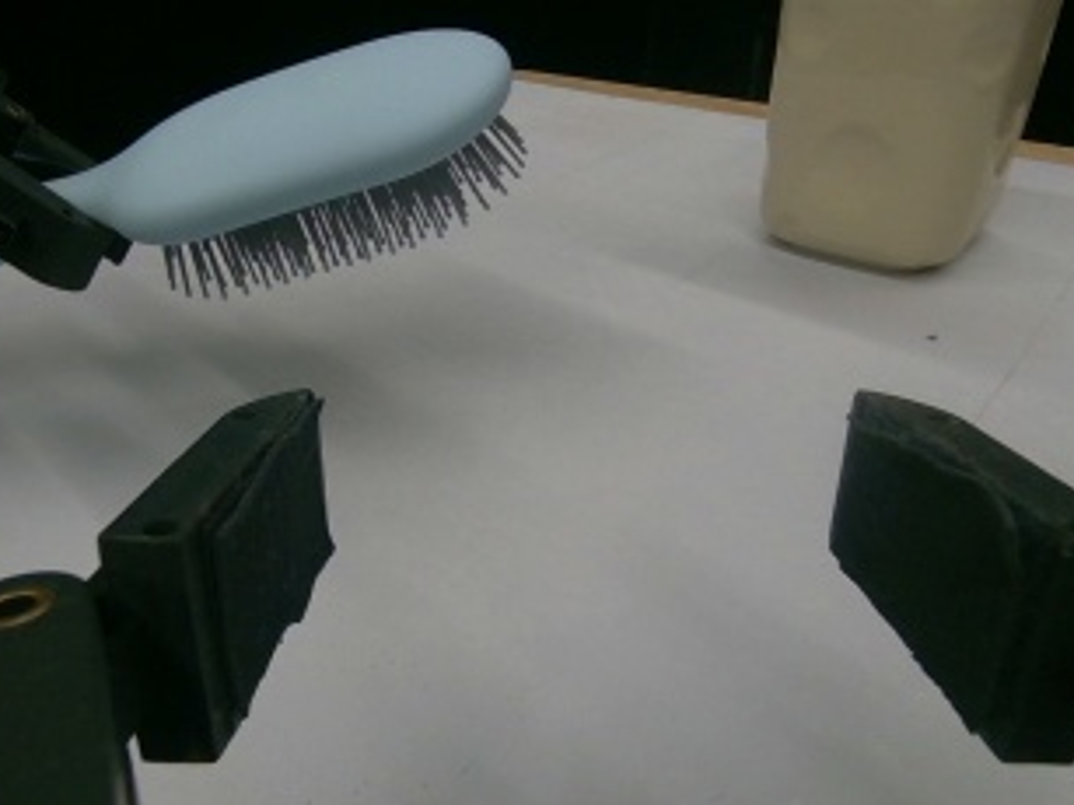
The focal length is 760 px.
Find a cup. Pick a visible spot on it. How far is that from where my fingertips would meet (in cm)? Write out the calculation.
Where the fingertips would meet: at (579, 478), depth ≈ 11.2 cm
Cup: at (900, 120), depth ≈ 26.2 cm
Forward = object depth − fingertip depth = 26.2 − 11.2 = 15.0 cm
Right of the fingertips ≈ 12.4 cm
Down from the fingertips ≈ -11.3 cm
Total distance = √(forward² + right² + down²) = √(15.0² + 12.4² + (-11.3)²) = 22.5 cm
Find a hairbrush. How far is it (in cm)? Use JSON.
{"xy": [306, 134], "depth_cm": 18.8}
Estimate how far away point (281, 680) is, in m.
0.168
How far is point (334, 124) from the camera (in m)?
0.187
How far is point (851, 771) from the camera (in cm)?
14.4
